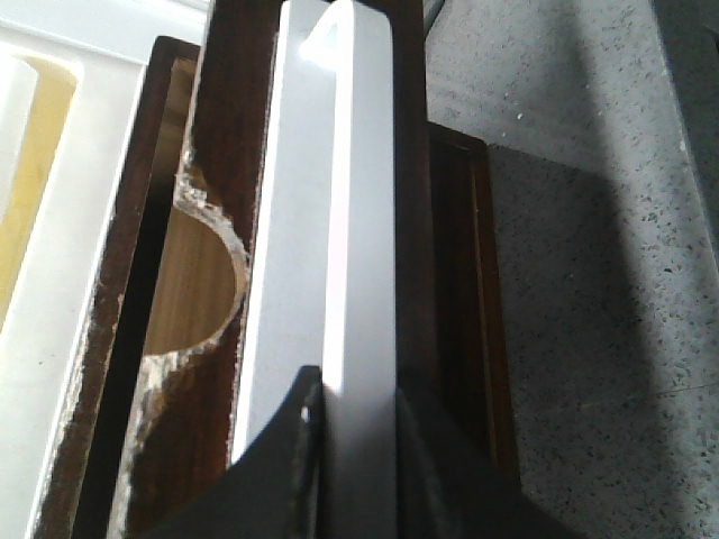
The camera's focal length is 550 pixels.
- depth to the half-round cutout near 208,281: 13.2cm
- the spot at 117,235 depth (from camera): 24.1cm
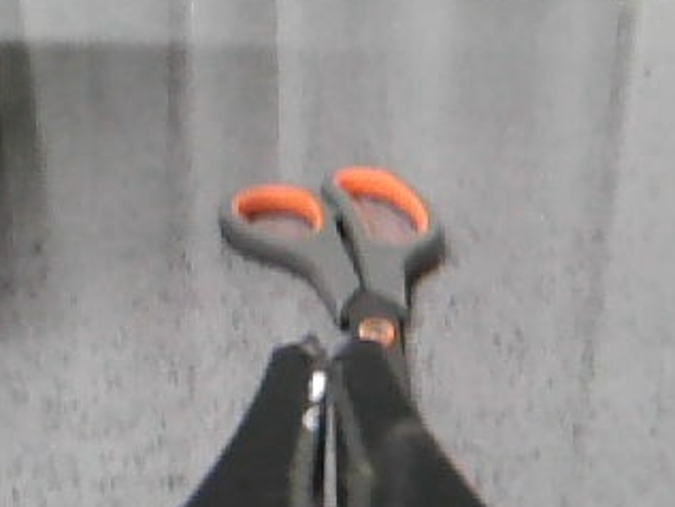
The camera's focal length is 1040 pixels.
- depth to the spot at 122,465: 27.4cm
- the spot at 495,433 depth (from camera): 29.0cm
